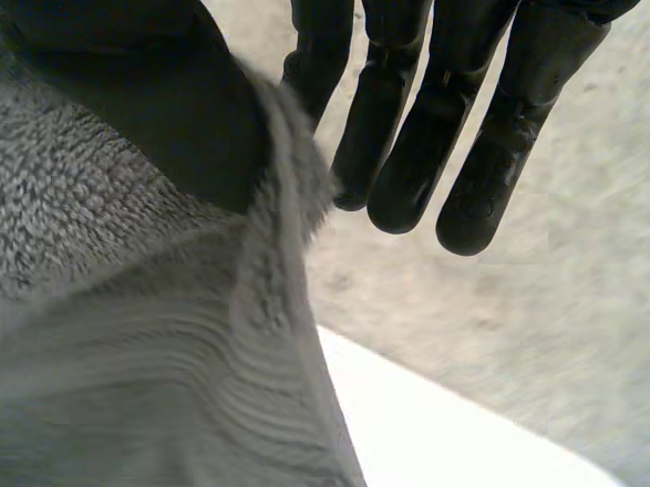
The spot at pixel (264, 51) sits 0.643 metres from the camera.
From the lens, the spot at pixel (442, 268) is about 0.606 metres away.
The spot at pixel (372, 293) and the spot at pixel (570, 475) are 0.336 metres apart.
